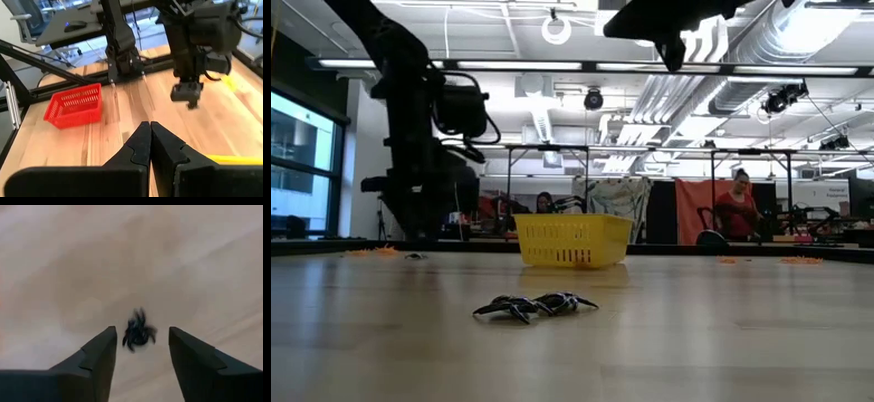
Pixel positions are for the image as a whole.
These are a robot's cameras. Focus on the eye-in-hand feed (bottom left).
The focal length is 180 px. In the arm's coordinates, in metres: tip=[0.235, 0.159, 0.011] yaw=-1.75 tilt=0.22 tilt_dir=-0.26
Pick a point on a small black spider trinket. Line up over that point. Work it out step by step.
Small black spider trinket: at (138, 335)
Spot straight below the gripper: (142, 327)
Offset right in the image ≈ -0.003 m
Offset up in the image ≈ -0.006 m
Image right, in the arm's axes = (cos(yaw), sin(yaw)) = (cos(-1.75), sin(-1.75)) = (-0.178, -0.984)
Image up, in the arm's axes = (-sin(yaw), cos(yaw)) = (0.984, -0.178)
Move = offset right × image right + offset up × image up = -0.003 × (-0.178, -0.984) + (-0.006) × (0.984, -0.178) = (-0.005, 0.004) m
Target = tip + move = (0.235, 0.159) + (-0.005, 0.004) = (0.230, 0.163) m
Distance to move = √((-0.005)² + 0.004²) = 0.006 m
Lined up before moving (within 0.02 m)? 0.006 < 0.02, so yes
